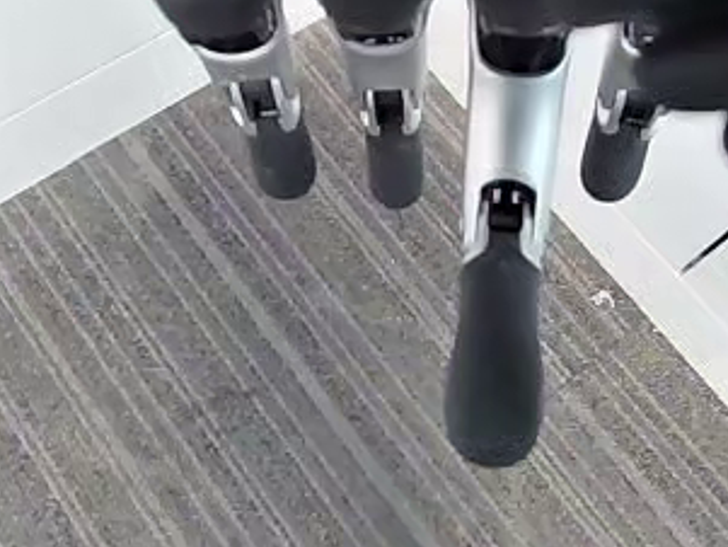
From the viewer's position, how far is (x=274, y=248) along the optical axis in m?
0.668

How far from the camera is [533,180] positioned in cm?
11.8

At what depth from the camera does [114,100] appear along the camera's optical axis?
0.649 m

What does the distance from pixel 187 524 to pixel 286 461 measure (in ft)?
0.277

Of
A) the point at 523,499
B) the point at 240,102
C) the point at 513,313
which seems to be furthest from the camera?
the point at 523,499

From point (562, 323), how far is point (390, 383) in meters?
0.156

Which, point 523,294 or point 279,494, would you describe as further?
point 279,494

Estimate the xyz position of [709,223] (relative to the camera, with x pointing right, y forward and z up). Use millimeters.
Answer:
(228, 457, 32)

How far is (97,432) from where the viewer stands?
25.44 inches

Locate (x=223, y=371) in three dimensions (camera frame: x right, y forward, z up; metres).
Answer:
(-0.112, 0.647, -0.078)

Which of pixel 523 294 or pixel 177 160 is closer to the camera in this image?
pixel 523 294

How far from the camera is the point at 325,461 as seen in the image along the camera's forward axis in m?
0.625

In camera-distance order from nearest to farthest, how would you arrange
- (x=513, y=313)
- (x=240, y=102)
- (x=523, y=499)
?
1. (x=513, y=313)
2. (x=240, y=102)
3. (x=523, y=499)

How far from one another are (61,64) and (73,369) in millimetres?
248

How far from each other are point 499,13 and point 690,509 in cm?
60.6

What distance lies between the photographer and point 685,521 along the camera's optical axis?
59.1 cm

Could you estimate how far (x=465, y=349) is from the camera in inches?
4.42

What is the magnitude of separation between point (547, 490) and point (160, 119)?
474 millimetres

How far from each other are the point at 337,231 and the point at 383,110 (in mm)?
521

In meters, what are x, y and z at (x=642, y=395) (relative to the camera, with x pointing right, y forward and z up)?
(0.237, 0.613, -0.104)

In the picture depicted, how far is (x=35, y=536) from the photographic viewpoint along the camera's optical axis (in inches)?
24.95

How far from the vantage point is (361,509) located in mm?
614
